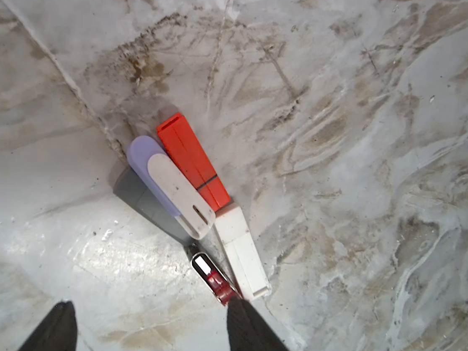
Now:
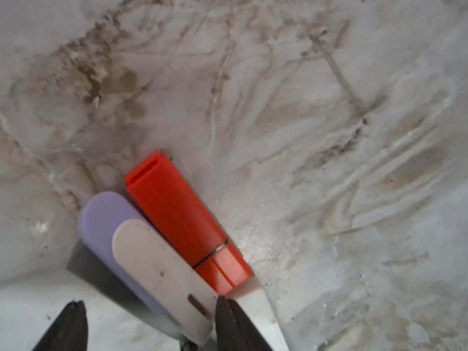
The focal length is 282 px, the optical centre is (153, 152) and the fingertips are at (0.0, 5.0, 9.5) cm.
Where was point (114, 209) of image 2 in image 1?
[149, 145]
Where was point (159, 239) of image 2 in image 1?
[176, 168]
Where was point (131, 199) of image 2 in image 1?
[159, 141]
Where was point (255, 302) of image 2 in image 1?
[236, 218]
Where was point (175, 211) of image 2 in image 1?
[186, 151]
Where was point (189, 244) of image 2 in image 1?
[194, 174]
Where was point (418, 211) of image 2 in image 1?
[332, 161]
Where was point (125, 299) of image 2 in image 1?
[150, 215]
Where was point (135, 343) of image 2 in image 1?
[153, 254]
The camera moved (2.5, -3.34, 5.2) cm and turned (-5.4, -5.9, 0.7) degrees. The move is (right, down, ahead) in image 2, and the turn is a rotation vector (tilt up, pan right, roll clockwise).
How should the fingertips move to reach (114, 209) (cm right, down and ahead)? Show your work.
Match in image 1: (149, 145)
Lens distortion: small
With the camera's turn undone = (149, 145) rotated by (5.4, 5.9, -0.7) degrees = (178, 118)
Disparity in y = 118 - 209 = -91 px
Pixels from centre = 118 - 152 = -34 px
Depth = (focal length · move down - pixels from centre · move ahead) / disparity = (282 · (-3.34) - (-34) · 5.2) / (-91) = (-941.88 - (-176.8)) / (-91) = -765.08 / (-91) = 8.4 cm
Right of the camera = (x - centre x) · depth / focal length = (114 - 153) · 8.4 / 282 = -1.2 cm
Down from the camera = (y - centre y) · depth / focal length = (209 - 152) · 8.4 / 282 = 1.7 cm
Offset = (right, down, depth) - fingertips = (-1.2, 1.7, 8.4) - (0.0, 5.0, 9.5) = (-1.2, -3.3, -1.1) cm
Between the fingers? no
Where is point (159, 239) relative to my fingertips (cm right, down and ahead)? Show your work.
Match in image 1: (176, 168)
Lens distortion: small
With the camera's turn undone = (176, 168) rotated by (5.4, 5.9, -0.7) degrees = (206, 141)
Disparity in y = 141 - 239 = -98 px
Pixels from centre = 141 - 152 = -11 px
Depth = (focal length · move down - pixels from centre · move ahead) / disparity = (282 · (-3.34) - (-11) · 5.2) / (-98) = (-941.88 - (-57.2)) / (-98) = -884.68 / (-98) = 9.0 cm
Right of the camera ≈ 0.2 cm
Down from the camera ≈ 2.6 cm
Offset = (right, down, depth) - fingertips = (0.2, 2.6, 9.0) - (0.0, 5.0, 9.5) = (0.2, -2.4, -0.5) cm
Between the fingers? no
